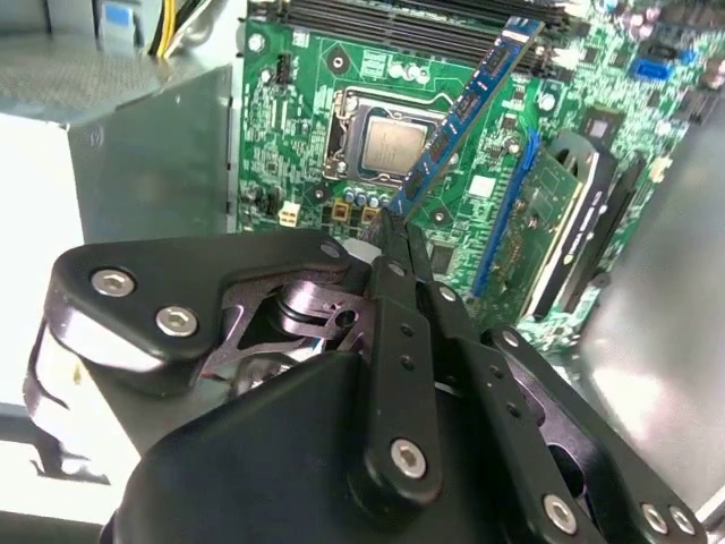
For the point at (x=94, y=121) versus the point at (x=495, y=76), closer to the camera is the point at (x=94, y=121).
Of the two, the point at (x=518, y=215) and the point at (x=283, y=375), the farther is the point at (x=518, y=215).
In terms of distance to the camera, between the point at (x=225, y=70) and the point at (x=512, y=417) the larger belongs to the point at (x=225, y=70).
